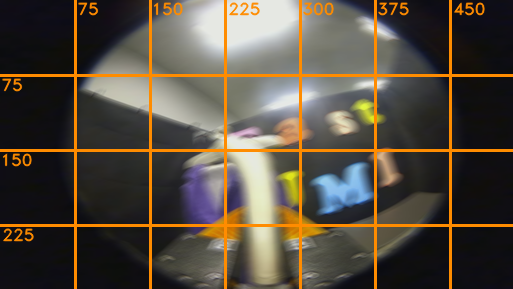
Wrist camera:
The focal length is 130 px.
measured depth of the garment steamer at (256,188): 11.8 cm.
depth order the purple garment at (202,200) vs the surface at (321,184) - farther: The surface at (321,184).
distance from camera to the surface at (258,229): 9.1 cm.
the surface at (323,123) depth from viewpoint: 88.4 cm.
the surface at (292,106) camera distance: 107.2 cm.
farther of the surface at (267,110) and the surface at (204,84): The surface at (267,110).
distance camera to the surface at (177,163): 89.7 cm.
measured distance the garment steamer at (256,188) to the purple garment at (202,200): 28.5 cm.
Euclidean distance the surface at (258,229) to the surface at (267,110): 325.4 cm.
